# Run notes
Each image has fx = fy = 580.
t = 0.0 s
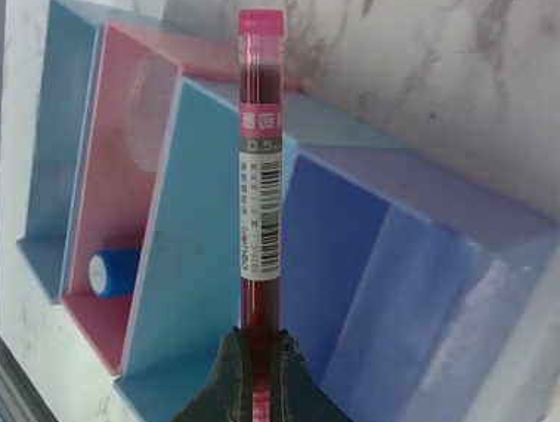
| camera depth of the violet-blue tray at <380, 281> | 26.2 cm |
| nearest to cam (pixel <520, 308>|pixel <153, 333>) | Pixel <520, 308> |
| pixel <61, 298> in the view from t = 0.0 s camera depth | 34.5 cm |
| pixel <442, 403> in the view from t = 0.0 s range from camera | 24.3 cm |
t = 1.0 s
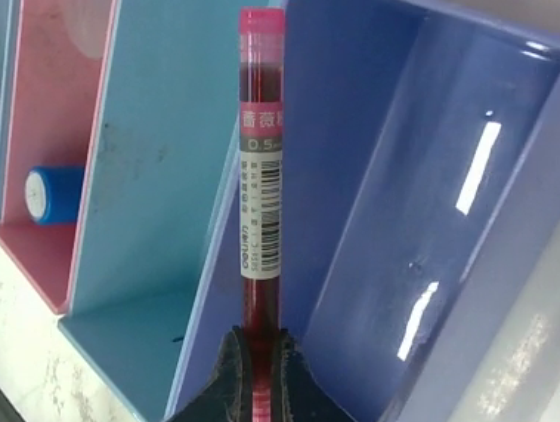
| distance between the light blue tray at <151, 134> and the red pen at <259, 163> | 11.8 cm |
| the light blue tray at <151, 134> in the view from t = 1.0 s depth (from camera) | 23.4 cm |
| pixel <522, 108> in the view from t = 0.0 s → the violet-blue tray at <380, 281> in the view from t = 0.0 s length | 9.4 cm |
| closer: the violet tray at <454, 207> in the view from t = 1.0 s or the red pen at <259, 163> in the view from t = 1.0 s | The red pen |
